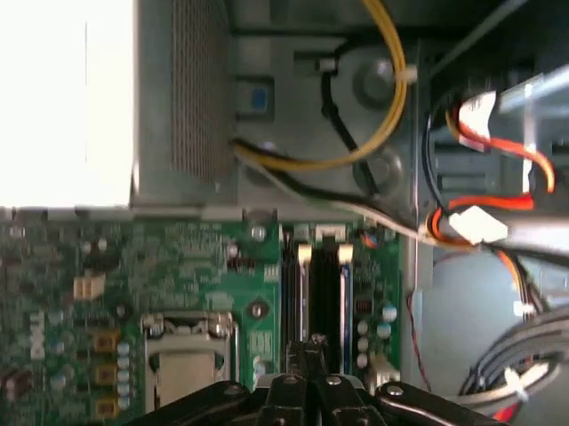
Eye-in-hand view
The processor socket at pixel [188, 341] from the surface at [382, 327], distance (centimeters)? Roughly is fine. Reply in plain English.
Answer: The straight-line distance between the processor socket at pixel [188, 341] and the surface at [382, 327] is 11cm.
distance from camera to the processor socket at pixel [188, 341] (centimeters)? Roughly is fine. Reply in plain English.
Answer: The camera is separated from the processor socket at pixel [188, 341] by 19cm.
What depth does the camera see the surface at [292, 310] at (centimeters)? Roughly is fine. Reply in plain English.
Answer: The surface at [292, 310] sits 18cm from the camera.
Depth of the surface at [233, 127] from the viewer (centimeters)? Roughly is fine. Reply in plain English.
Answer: The surface at [233, 127] sits 19cm from the camera.
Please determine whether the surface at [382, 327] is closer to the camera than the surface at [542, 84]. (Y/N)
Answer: N
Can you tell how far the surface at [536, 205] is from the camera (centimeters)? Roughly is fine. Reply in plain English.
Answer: The surface at [536, 205] appears at a camera distance of 12cm.
